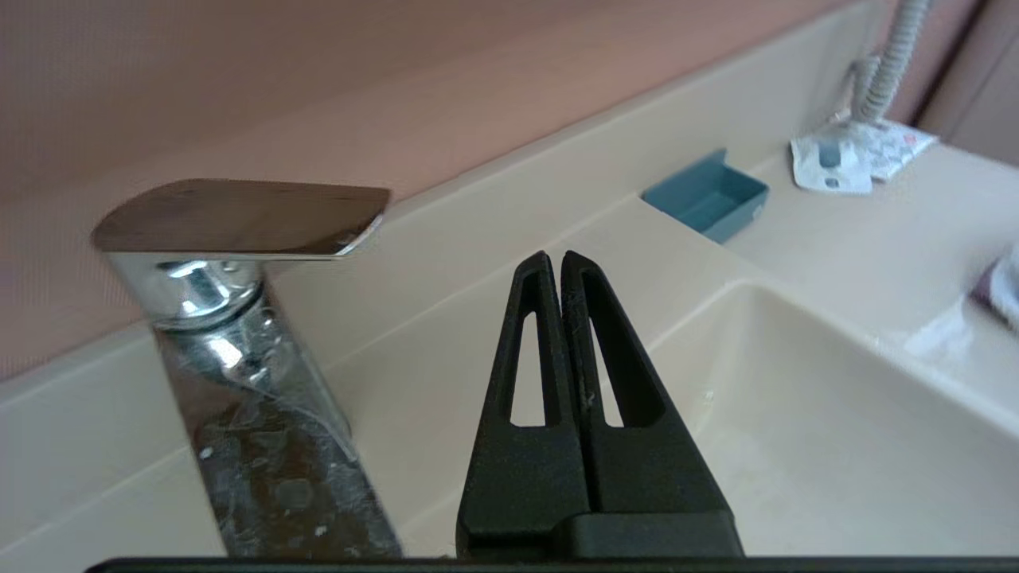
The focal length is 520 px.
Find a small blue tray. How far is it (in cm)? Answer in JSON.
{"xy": [712, 197], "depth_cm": 48.7}
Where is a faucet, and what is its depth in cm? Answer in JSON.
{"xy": [189, 239], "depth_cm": 15.9}
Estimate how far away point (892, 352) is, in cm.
30.6
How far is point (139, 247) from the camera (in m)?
0.16
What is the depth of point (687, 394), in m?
0.35
